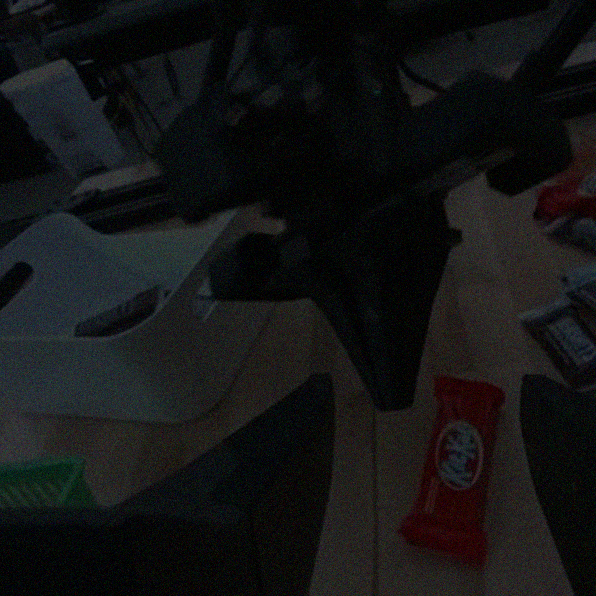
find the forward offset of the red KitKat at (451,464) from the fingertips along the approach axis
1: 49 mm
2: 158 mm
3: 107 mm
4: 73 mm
3
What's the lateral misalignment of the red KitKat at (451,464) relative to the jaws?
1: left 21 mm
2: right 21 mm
2
